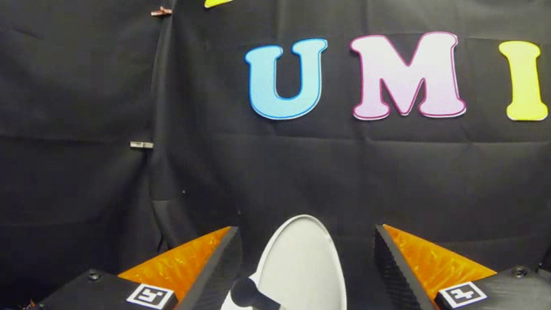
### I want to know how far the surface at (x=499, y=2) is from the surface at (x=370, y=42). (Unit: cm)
Roughly 59.0 cm.

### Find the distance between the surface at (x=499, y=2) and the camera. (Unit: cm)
Roughly 59.7 cm.

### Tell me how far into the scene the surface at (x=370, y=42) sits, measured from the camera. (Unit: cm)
Roughly 81.1 cm.

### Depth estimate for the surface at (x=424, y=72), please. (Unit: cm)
Roughly 74.2 cm.

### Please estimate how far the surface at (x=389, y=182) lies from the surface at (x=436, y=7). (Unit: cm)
Roughly 73.8 cm.

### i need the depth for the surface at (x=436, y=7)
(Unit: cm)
Roughly 71.2 cm.

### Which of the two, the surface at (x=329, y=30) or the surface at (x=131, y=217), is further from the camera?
The surface at (x=131, y=217).

